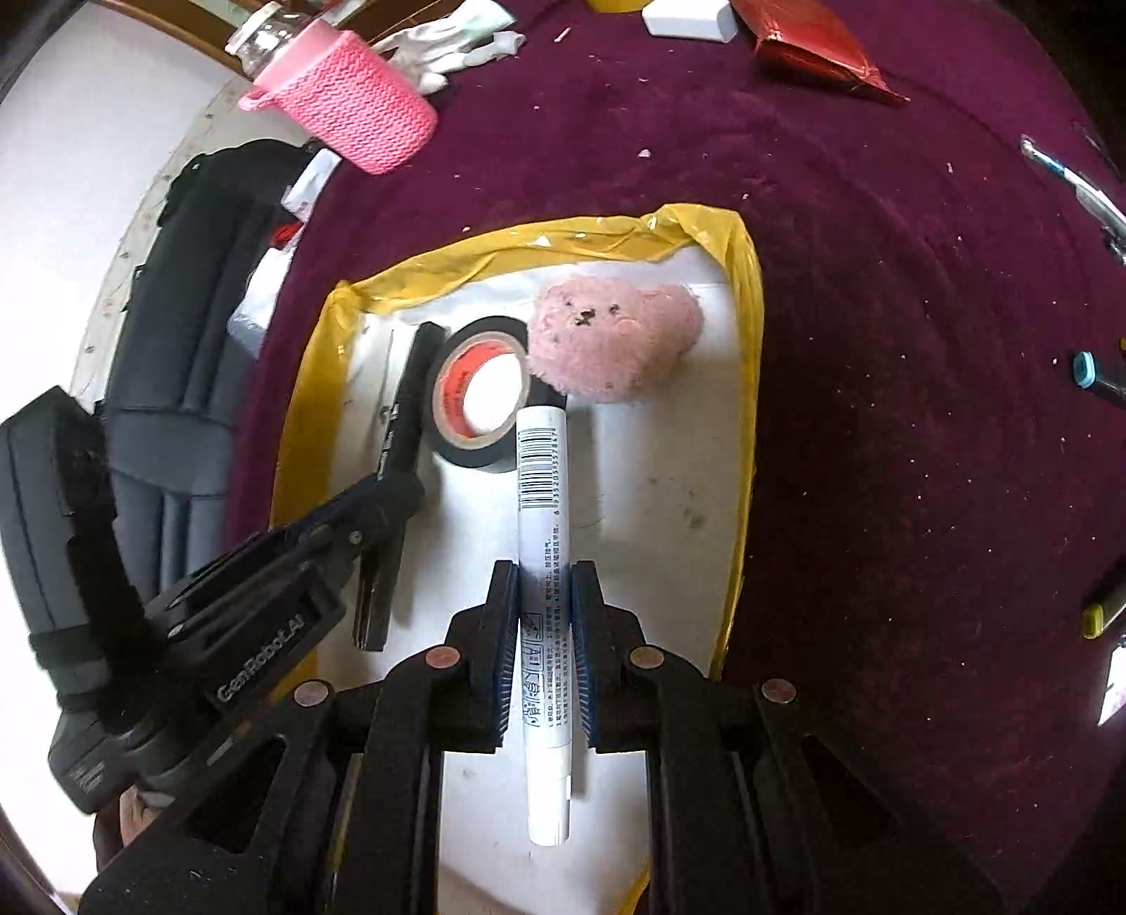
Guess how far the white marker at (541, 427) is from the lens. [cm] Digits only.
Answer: 12.8
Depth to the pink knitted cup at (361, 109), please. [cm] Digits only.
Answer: 20.7
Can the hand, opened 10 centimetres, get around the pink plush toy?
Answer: yes
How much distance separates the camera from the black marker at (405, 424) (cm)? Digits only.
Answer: 17.8
